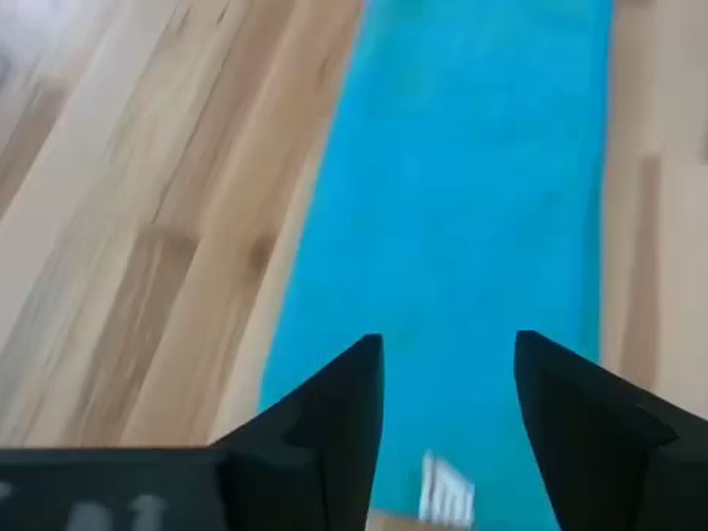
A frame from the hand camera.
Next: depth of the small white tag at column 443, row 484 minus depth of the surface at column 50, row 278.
around -3.3 inches
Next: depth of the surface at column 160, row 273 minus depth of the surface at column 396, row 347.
around 1.8 inches
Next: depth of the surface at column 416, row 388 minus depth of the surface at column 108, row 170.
around -3.5 inches
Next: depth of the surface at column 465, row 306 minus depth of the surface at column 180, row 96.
around -3.5 inches
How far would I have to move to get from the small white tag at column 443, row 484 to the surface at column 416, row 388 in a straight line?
around 1.7 inches
